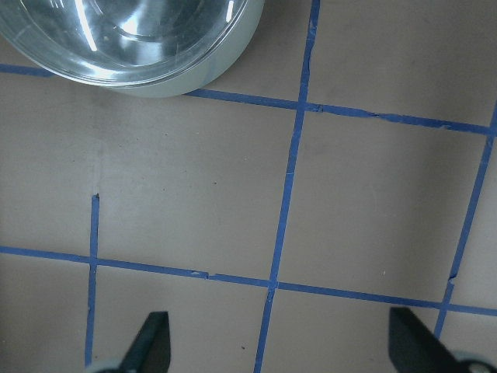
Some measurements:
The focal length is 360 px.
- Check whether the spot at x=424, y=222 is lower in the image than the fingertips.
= no
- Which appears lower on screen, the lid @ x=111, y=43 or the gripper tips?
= the gripper tips
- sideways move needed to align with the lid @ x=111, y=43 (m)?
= 0.159 left
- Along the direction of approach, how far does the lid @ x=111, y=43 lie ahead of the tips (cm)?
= 24.1
